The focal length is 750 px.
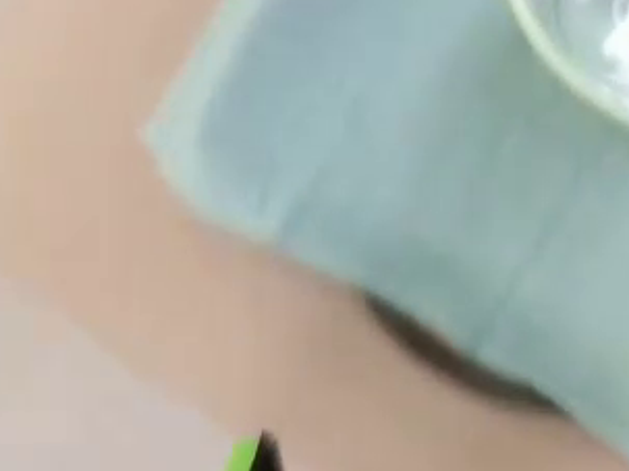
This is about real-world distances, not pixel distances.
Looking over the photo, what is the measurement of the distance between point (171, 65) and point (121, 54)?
28mm

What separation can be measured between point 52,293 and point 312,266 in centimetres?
16.2

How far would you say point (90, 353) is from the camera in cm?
39.6

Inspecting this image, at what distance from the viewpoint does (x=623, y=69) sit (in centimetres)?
27.6

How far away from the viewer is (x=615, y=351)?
0.981 ft

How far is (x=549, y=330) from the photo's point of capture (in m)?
0.302

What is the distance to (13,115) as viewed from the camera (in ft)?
1.227

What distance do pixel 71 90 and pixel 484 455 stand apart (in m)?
0.265

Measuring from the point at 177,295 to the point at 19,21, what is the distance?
163 mm

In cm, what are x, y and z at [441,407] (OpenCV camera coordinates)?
(5.6, 7.9, 33.5)

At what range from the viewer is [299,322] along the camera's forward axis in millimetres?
347

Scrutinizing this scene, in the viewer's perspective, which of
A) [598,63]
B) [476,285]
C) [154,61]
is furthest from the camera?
[154,61]

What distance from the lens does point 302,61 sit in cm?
31.0

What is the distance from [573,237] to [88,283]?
0.239m

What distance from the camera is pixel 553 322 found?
0.303 metres

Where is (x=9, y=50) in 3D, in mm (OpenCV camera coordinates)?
(-163, -93, 368)

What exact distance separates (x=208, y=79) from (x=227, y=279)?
0.308ft

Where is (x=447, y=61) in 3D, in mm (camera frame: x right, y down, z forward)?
(53, -71, 299)

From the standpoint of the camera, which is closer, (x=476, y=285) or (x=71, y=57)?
(x=476, y=285)

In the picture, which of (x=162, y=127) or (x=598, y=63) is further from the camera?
(x=162, y=127)

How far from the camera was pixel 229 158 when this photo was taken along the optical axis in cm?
31.7

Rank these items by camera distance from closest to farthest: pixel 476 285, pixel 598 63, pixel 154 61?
pixel 598 63, pixel 476 285, pixel 154 61

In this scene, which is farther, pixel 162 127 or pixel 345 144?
pixel 162 127
